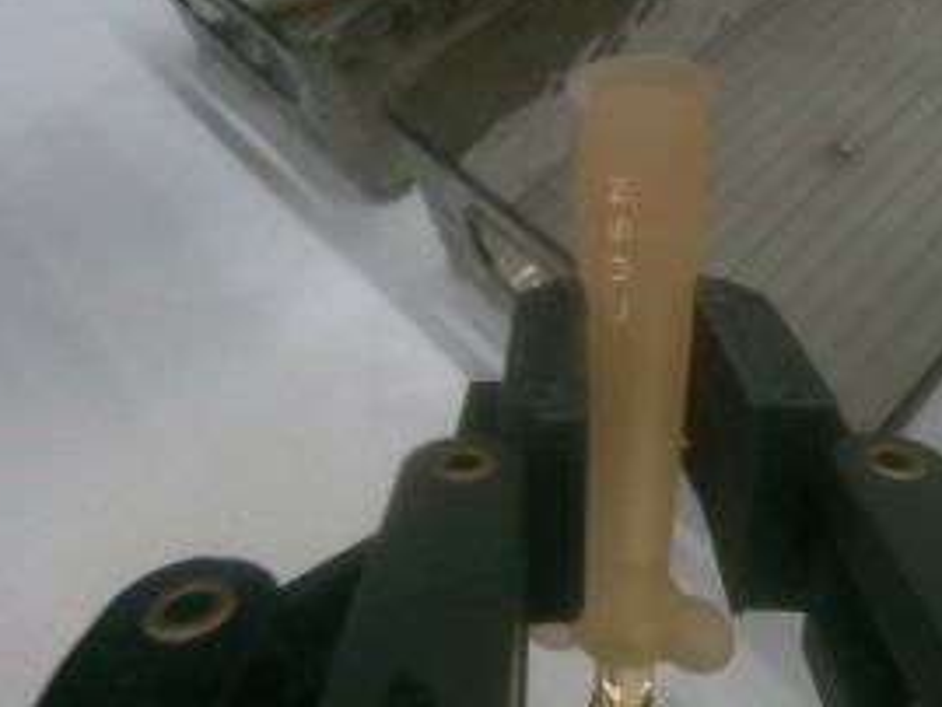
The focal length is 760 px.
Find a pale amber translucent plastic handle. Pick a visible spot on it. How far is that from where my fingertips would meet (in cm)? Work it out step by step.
Where the fingertips would meet: pixel (630, 331), depth ≈ 11.2 cm
Pale amber translucent plastic handle: pixel (646, 96), depth ≈ 9.0 cm
Ahead = object depth - fingertip depth = 9.0 - 11.2 = -2.2 cm
Right of the fingertips ≈ 0.0 cm
Down from the fingertips ≈ -2.9 cm
Straight-line distance = √(ahead² + right² + down²) = √((-2.2)² + 0.0² + (-2.9)²) = 3.6 cm
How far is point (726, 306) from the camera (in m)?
0.09
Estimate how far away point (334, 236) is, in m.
0.28
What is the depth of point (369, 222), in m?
0.28
